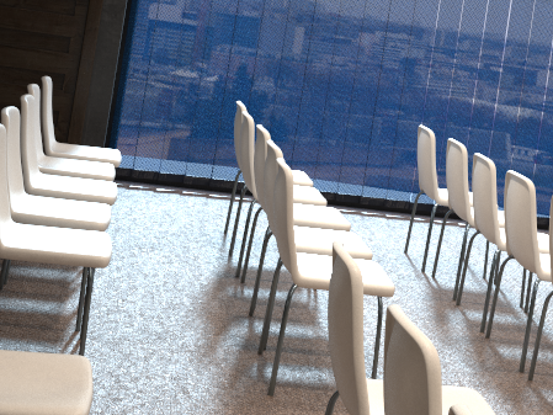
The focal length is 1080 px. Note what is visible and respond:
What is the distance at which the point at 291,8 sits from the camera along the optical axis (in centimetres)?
855

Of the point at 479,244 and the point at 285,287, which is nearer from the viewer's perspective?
the point at 285,287

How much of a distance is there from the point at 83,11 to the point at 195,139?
1341mm

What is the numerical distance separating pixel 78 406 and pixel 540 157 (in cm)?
675

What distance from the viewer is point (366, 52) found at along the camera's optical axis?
8.69m

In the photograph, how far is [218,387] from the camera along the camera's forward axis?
4.59 m

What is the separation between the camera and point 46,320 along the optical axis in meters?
5.12

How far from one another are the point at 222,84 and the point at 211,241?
1928 mm

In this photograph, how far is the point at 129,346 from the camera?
493 centimetres

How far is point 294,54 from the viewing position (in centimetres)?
864

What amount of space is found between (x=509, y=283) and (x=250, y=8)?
9.96 feet

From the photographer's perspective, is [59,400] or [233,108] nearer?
[59,400]

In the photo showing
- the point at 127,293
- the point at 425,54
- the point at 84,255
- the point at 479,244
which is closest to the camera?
the point at 84,255

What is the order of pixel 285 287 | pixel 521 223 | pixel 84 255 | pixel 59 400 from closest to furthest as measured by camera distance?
1. pixel 59 400
2. pixel 84 255
3. pixel 521 223
4. pixel 285 287

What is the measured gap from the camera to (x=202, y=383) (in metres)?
4.60

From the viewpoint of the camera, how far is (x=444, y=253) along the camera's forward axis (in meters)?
7.76

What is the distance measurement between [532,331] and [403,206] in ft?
10.0

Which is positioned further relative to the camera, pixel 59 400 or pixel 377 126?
pixel 377 126

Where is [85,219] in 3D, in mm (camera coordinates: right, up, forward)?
(-847, -42, 5007)

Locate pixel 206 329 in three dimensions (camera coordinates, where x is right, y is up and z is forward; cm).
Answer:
(-32, -55, 531)

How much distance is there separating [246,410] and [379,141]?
187 inches

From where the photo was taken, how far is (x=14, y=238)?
4.59 metres

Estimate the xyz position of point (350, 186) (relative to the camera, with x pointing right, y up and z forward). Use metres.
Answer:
(0.60, 0.17, 8.91)
